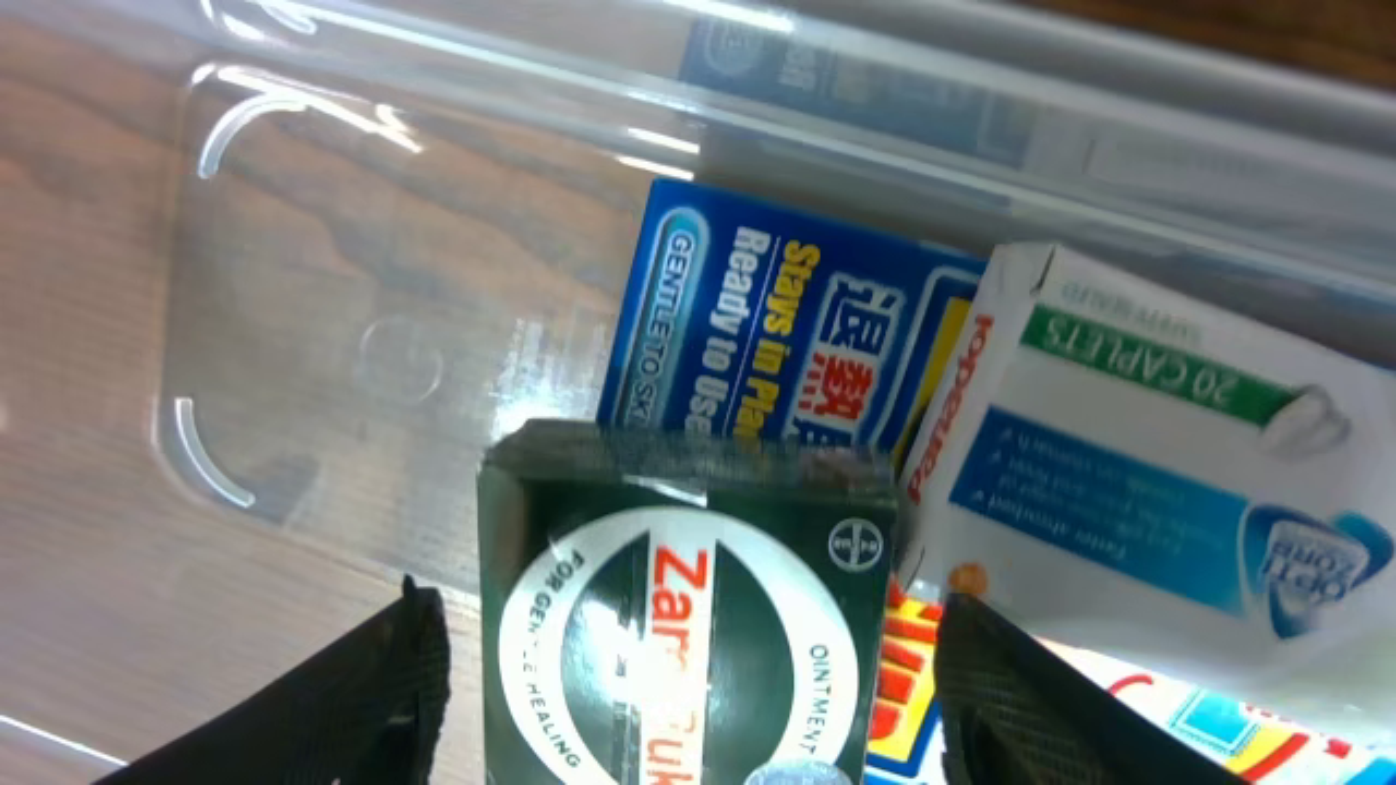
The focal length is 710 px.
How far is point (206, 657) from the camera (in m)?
0.192
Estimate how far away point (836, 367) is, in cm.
11.6
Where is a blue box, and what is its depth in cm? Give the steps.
Location: (762, 328)
Opposite edges: (624, 296), (923, 371)
Apparent span = sqrt((923 - 624)**2 + (371 - 296)**2) = 308 px
Physical span ~ 5.1 cm
Depth = focal length * physical span / apparent span = 710 * 5.1 / 308 = 11.8 cm
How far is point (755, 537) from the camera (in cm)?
9.9
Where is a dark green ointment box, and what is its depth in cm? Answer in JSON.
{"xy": [688, 622], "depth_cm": 10.2}
